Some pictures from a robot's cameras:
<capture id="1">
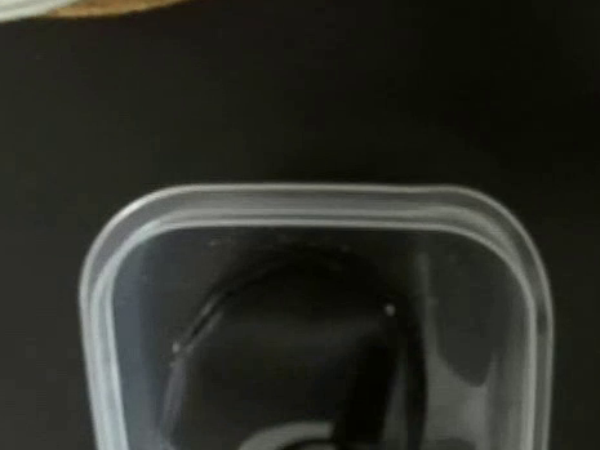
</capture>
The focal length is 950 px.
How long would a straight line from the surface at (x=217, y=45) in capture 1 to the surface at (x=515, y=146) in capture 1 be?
~0.07 metres.
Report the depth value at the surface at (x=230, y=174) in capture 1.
~0.21 metres.
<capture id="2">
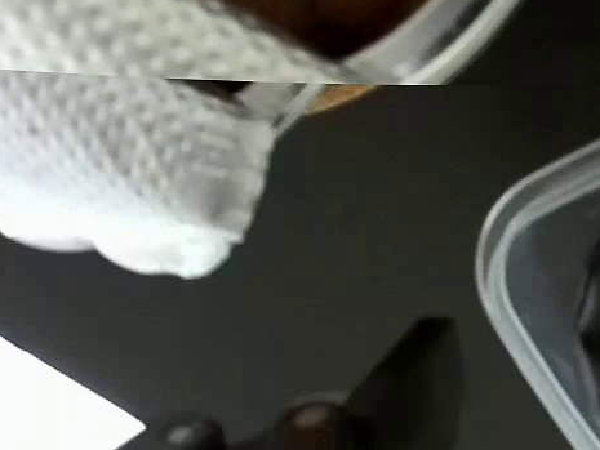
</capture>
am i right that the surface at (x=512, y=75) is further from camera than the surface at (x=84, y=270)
No.
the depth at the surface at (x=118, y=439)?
~0.24 metres.
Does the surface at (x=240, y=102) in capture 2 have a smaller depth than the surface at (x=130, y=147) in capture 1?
Yes.
